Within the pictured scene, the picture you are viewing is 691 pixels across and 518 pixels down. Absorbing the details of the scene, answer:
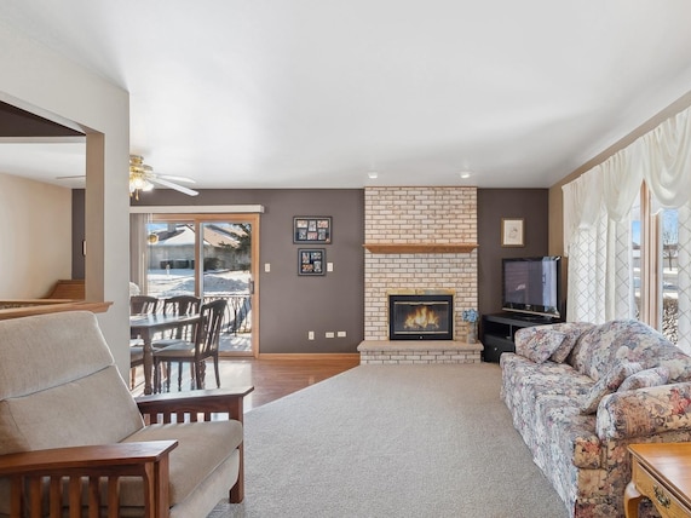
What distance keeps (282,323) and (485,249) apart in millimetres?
3096

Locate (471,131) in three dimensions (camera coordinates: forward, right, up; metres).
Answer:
(3.54, 1.07, 1.08)

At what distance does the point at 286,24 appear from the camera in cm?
199

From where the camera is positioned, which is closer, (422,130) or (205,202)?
(422,130)

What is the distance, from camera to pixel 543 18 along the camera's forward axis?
192 centimetres

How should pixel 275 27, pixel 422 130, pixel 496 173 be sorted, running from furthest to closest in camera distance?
pixel 496 173, pixel 422 130, pixel 275 27

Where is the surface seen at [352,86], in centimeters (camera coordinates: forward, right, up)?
(269, 5, 110)

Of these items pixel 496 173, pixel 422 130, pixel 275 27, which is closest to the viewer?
pixel 275 27

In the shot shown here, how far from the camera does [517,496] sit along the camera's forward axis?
229 centimetres

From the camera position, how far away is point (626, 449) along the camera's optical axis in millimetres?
1950

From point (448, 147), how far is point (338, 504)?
313 centimetres

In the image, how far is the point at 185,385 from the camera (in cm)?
462

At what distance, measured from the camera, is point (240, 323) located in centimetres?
622

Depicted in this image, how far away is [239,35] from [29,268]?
209 inches

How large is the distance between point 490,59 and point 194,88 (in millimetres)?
1812

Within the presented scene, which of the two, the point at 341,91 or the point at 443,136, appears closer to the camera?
the point at 341,91

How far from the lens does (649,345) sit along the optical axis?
259 cm

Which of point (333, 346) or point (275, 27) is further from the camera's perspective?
point (333, 346)

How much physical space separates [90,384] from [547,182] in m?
5.56

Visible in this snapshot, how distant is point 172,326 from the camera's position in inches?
152

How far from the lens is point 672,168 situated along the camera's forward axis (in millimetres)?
2583

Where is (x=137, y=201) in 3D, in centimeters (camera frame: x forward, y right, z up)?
(620, -300, 83)

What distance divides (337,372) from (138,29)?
4140mm
